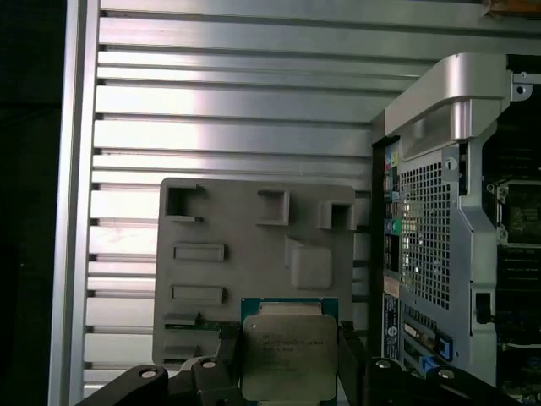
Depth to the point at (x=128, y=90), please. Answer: It's about 38.1 cm away.
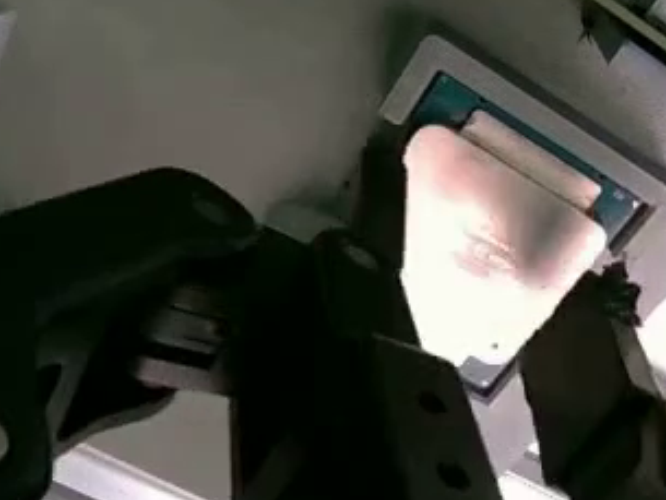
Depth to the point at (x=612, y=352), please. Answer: It's about 13.2 cm away.
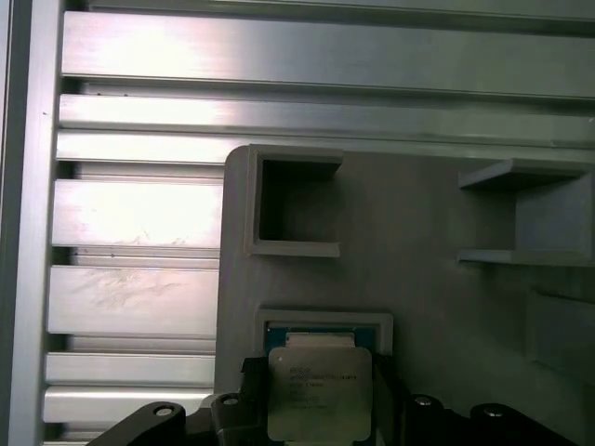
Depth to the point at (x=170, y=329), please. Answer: It's about 16.9 cm away.
